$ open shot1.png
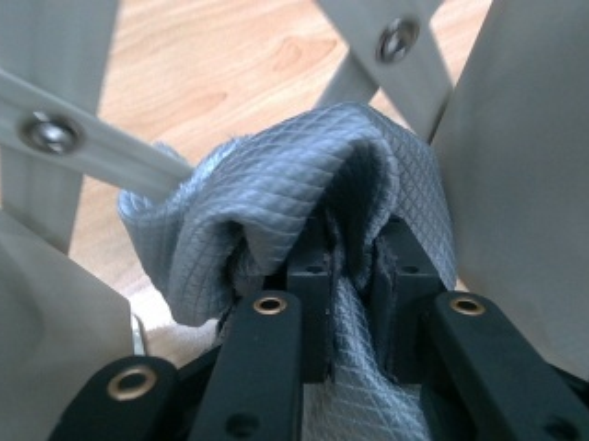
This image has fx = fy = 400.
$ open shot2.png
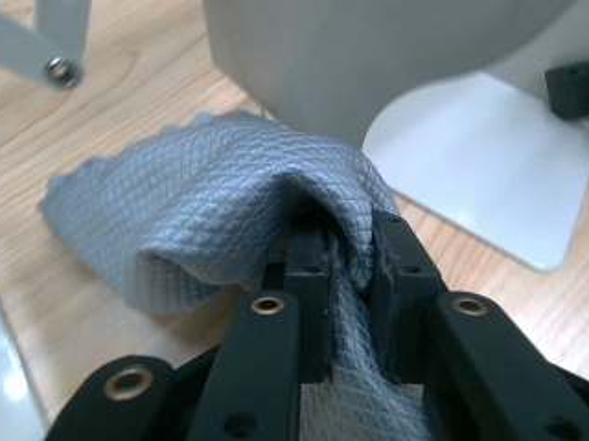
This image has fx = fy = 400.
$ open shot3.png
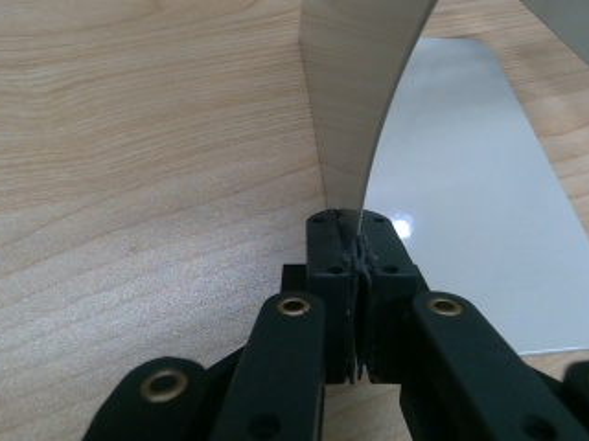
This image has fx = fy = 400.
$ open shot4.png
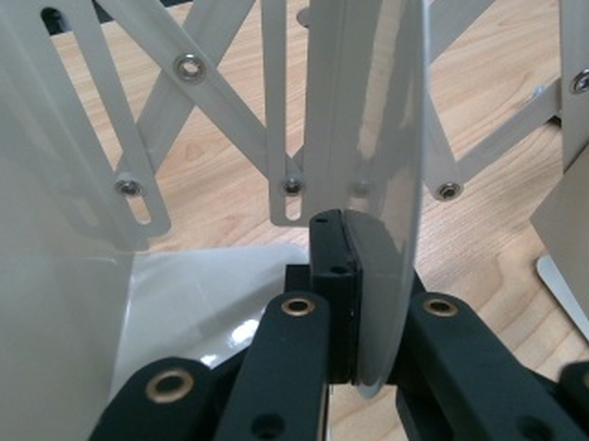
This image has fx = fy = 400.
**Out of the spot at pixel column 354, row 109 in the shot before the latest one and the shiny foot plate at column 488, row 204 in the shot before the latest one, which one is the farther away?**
shiny foot plate at column 488, row 204 in the shot before the latest one

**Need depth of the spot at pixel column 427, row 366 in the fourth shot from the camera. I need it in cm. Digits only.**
6.2

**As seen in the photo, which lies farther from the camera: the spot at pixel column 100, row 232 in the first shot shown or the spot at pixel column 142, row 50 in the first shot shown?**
spot at pixel column 142, row 50 in the first shot shown

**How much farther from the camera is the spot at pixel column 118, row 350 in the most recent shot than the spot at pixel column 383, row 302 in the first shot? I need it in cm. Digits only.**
9.0

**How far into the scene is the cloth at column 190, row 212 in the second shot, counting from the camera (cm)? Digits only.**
8.6

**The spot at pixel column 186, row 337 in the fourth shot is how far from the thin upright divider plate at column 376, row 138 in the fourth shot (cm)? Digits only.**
13.7

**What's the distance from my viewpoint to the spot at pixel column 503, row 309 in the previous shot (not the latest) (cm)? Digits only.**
11.2

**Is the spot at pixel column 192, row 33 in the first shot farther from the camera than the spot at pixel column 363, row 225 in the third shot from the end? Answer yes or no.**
Yes

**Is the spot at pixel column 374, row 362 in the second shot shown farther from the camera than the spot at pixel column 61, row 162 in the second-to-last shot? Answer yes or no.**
No

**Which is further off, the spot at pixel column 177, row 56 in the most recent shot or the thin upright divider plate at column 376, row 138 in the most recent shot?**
spot at pixel column 177, row 56 in the most recent shot

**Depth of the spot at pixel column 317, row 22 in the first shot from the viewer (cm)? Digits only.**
22.2

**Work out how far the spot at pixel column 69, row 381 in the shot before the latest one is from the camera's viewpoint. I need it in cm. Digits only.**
9.3

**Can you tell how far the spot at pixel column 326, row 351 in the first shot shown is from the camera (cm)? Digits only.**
8.0

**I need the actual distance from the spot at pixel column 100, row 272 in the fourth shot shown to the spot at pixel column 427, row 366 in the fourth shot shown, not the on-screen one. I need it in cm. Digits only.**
14.4

